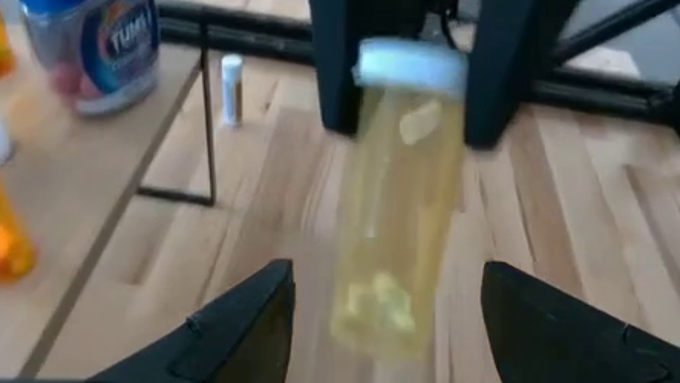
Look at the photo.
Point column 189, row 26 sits 24.3 inches from the camera.
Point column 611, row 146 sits 22.6 inches from the camera.
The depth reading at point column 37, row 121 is 10.7 inches.
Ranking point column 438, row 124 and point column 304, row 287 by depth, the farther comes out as point column 304, row 287.
